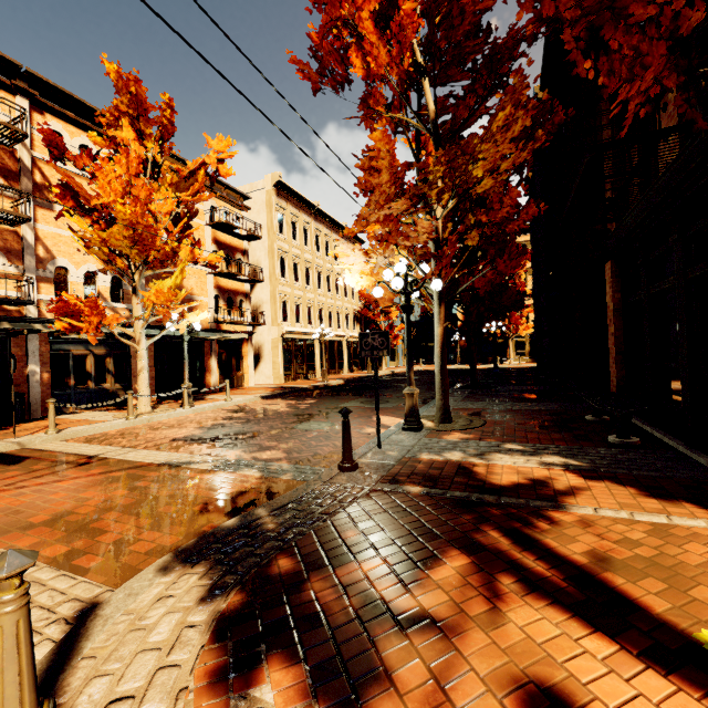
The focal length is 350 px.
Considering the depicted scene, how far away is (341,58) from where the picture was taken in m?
7.87

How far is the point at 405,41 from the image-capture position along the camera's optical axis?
241 inches

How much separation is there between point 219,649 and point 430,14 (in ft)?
26.2

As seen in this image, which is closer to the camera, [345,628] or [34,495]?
[345,628]

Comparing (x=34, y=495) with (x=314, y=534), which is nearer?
(x=314, y=534)

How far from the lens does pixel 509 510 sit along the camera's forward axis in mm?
3570

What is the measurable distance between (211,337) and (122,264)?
6766mm

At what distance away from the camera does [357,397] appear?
14680 mm

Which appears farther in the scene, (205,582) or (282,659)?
(205,582)

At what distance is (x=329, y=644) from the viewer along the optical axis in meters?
2.12

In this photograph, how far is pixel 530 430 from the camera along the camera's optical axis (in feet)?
22.8

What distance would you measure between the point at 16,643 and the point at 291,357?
23.3 meters

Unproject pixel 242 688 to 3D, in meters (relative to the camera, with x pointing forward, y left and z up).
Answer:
(1.88, 0.59, -1.77)

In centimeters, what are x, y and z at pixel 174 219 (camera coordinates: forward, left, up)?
(1279, 649, 486)

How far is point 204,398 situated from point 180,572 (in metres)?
14.0

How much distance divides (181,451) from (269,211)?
1986 cm

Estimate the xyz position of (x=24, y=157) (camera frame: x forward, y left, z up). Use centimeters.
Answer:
(1205, 1121, 669)

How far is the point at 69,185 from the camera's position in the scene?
1026cm

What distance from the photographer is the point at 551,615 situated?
2137 mm

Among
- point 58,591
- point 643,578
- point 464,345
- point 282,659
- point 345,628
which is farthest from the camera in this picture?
point 464,345

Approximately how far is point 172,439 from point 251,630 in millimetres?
6903

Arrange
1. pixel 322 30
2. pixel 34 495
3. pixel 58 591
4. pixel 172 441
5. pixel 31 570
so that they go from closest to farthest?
pixel 58 591 < pixel 31 570 < pixel 34 495 < pixel 322 30 < pixel 172 441

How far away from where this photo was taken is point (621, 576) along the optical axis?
2.48 meters
